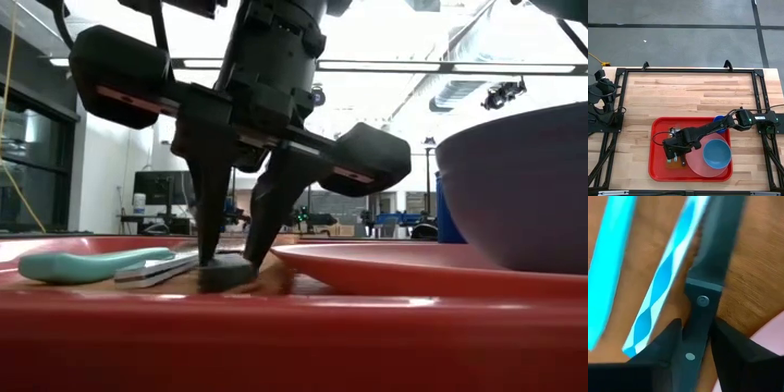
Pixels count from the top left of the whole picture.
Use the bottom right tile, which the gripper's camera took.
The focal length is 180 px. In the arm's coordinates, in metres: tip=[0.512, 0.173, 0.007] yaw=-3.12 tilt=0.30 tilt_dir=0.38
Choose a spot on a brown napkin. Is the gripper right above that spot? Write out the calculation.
Brown napkin: pixel (756, 277)
Spot straight below the gripper: (695, 324)
Error right in the picture ≈ 0.029 m
Error up in the picture ≈ 0.036 m
Picture right, in the arm's axes = (cos(yaw), sin(yaw)) = (cos(-3.12), sin(-3.12)) = (-1.000, -0.022)
Picture up, in the arm's axes = (-sin(yaw), cos(yaw)) = (0.022, -1.000)
Move = error right * picture right + error up * picture up = 0.029 * (-1.000, -0.022) + 0.036 * (0.022, -1.000) = (-0.028, -0.037) m
New position = tip + move = (0.512, 0.173) + (-0.028, -0.037) = (0.484, 0.136) m
Distance to move = sqrt((-0.028)^2 + (-0.037)^2) = 0.046 m
Lined up (within 0.02 m)? 0.046 >= 0.02, so no
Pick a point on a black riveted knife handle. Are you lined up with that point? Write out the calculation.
Black riveted knife handle: pixel (710, 266)
Spot straight below the gripper: (695, 324)
Error right in the picture ≈ 0.007 m
Error up in the picture ≈ 0.039 m
Picture right, in the arm's axes = (cos(yaw), sin(yaw)) = (cos(-3.12), sin(-3.12)) = (-1.000, -0.022)
Picture up, in the arm's axes = (-sin(yaw), cos(yaw)) = (0.022, -1.000)
Move = error right * picture right + error up * picture up = 0.007 * (-1.000, -0.022) + 0.039 * (0.022, -1.000) = (-0.006, -0.039) m
New position = tip + move = (0.512, 0.173) + (-0.006, -0.039) = (0.506, 0.134) m
Distance to move = sqrt((-0.006)^2 + (-0.039)^2) = 0.039 m
Lined up (within 0.02 m)? 0.039 >= 0.02, so no
